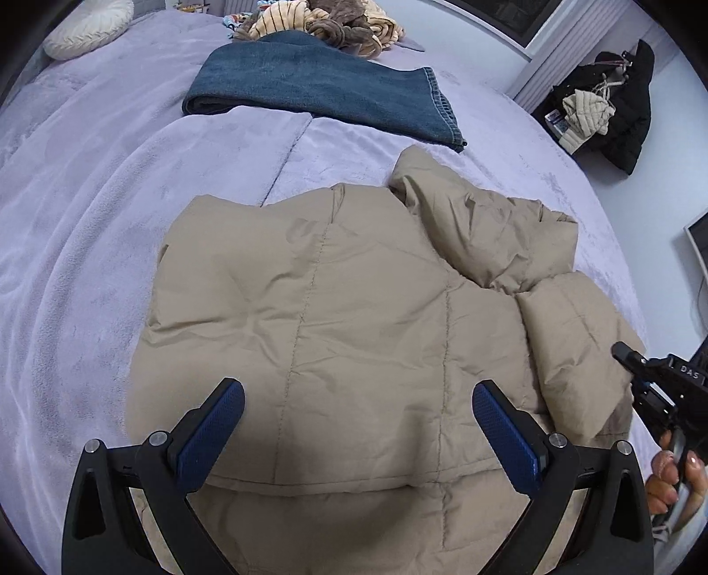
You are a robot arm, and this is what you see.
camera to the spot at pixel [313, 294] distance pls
173 mm.
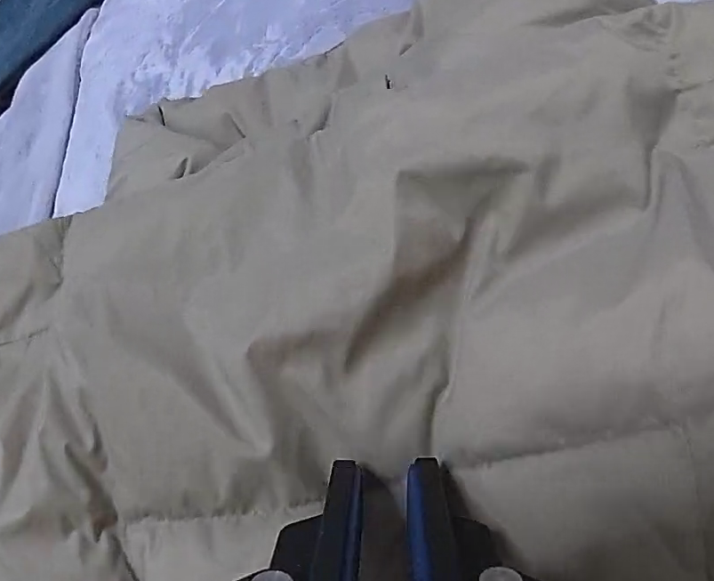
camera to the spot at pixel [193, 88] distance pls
321 mm.
